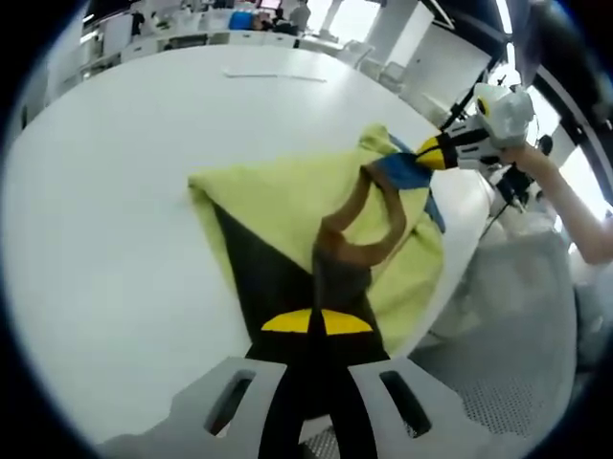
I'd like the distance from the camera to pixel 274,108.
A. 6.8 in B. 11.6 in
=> B
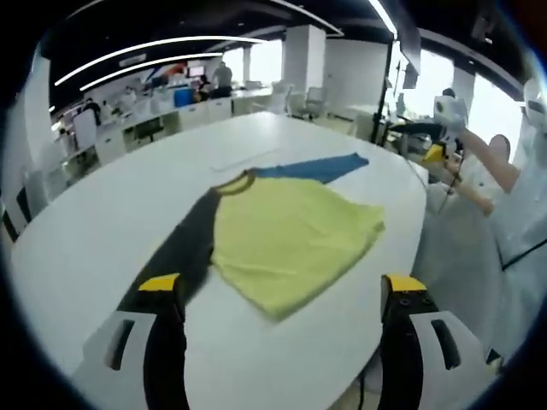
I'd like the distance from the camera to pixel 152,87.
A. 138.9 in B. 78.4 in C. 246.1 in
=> A
